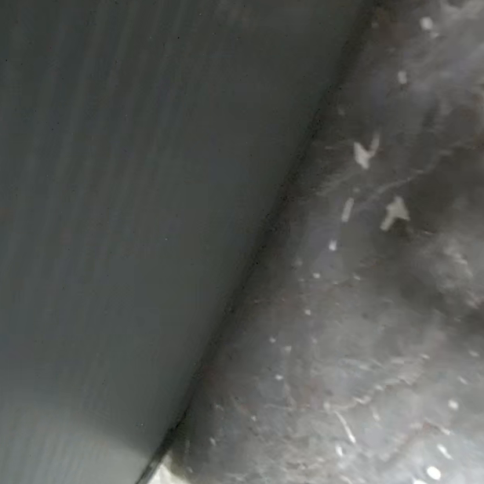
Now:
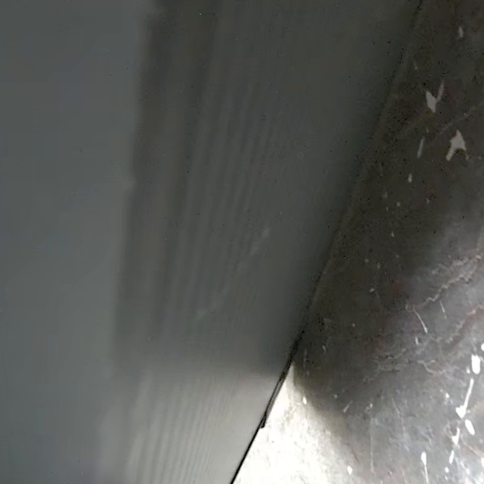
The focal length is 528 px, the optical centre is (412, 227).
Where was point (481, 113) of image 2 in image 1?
[429, 178]
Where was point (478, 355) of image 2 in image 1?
[425, 482]
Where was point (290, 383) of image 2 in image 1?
[165, 478]
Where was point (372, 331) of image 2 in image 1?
[278, 429]
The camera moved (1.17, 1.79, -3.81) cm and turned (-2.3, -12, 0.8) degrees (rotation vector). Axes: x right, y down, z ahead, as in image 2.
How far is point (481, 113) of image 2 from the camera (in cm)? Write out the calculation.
In image 1: (429, 178)
Lens distortion: small, but non-square pixels can throw off triangulation
Depth ≈ 18.3 cm
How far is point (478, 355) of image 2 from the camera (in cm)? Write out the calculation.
In image 1: (425, 482)
Lens distortion: small, but non-square pixels can throw off triangulation
Depth ≈ 17.9 cm
